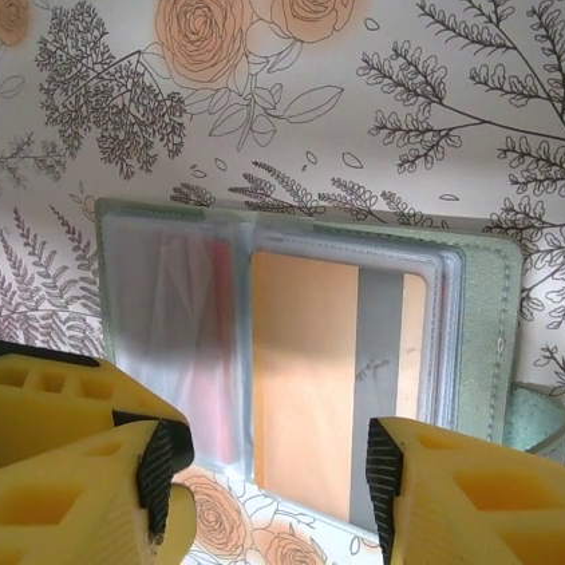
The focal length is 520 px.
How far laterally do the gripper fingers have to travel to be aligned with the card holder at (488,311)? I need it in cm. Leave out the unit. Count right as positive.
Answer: 6
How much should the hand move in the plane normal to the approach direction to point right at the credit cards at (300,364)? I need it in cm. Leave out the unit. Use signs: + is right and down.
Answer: (1, 4)
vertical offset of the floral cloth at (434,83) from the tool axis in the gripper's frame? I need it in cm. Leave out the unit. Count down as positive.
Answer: -5
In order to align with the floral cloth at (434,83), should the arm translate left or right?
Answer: right
